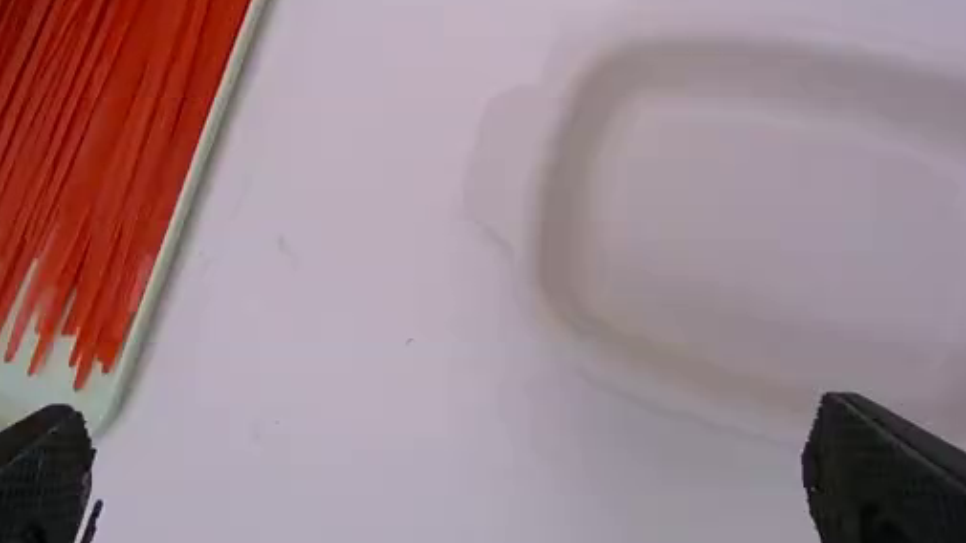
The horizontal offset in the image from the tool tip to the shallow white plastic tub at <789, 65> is 0.13 m right.
